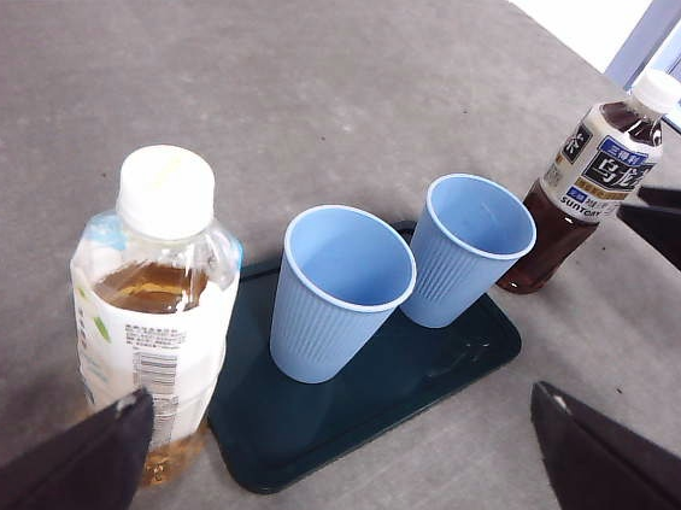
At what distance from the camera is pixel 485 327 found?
0.465 meters

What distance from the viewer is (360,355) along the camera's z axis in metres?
0.411

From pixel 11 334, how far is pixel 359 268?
0.746ft

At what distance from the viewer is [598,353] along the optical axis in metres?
0.490

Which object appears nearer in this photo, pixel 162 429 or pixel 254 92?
pixel 162 429

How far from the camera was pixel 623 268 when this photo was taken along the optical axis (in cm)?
58.6

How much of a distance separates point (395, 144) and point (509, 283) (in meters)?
0.208

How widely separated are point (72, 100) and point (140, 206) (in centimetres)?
39.1

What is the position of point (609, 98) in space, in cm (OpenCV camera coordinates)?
(41.7, -24.3, 85.8)

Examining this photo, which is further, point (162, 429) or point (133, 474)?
point (162, 429)

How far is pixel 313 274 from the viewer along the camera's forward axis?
383 millimetres

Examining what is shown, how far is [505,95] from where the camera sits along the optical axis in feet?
2.507

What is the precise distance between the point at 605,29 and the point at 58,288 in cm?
142.6

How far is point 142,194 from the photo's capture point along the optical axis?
179mm

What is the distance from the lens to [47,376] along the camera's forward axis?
1.112 ft

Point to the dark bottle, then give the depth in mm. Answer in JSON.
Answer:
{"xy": [596, 174], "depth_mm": 401}

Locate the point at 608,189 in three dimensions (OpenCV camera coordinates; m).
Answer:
(0.198, -0.048, 0.406)

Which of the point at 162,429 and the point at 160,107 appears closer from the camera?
the point at 162,429
